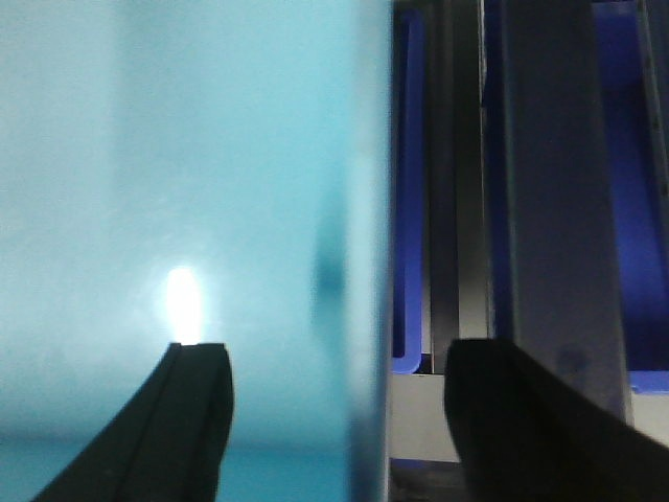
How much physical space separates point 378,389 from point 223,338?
8.5 centimetres

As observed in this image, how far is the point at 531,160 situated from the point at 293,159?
9.2 cm

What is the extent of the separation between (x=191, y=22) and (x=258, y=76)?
35 millimetres

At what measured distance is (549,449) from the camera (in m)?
0.074

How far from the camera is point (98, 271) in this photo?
0.200m

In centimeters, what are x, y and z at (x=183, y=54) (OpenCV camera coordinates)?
(-6.0, -7.1, 20.5)

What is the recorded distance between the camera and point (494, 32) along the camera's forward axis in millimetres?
222

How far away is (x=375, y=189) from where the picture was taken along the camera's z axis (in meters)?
0.135

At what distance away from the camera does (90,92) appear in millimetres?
205

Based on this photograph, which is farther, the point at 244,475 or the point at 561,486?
the point at 244,475

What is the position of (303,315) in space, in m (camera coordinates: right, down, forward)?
(-0.013, 0.033, 0.208)

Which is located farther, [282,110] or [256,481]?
[282,110]

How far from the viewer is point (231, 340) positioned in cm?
19.8

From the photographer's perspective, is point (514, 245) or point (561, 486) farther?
point (514, 245)

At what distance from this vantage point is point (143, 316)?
0.662 ft

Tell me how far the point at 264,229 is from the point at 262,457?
0.277ft

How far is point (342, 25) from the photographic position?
211 mm

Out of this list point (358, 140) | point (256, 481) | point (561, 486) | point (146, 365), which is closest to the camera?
point (561, 486)

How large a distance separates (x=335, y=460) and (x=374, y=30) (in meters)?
0.152

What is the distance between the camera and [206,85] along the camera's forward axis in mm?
204

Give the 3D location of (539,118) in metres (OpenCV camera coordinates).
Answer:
(0.079, -0.044, 0.200)

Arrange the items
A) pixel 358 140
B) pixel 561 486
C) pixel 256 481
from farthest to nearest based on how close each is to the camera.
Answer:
pixel 256 481 > pixel 358 140 > pixel 561 486

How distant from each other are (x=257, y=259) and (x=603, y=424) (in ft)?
0.485
